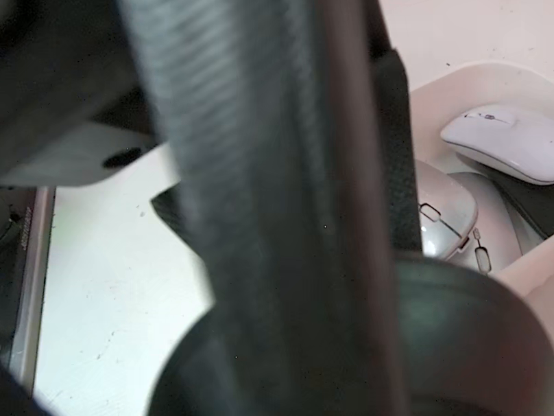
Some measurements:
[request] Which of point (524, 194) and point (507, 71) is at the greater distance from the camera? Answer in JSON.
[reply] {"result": "point (507, 71)"}
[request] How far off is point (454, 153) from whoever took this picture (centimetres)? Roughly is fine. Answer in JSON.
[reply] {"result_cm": 37}
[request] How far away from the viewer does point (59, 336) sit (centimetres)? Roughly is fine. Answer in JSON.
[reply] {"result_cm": 35}
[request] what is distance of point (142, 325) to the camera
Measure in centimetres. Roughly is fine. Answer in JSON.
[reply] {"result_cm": 34}
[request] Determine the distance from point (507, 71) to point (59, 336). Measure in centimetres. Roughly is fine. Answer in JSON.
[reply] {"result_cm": 39}
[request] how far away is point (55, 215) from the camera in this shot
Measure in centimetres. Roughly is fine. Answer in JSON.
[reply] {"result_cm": 44}
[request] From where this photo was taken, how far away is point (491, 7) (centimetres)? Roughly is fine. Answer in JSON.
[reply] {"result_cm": 52}
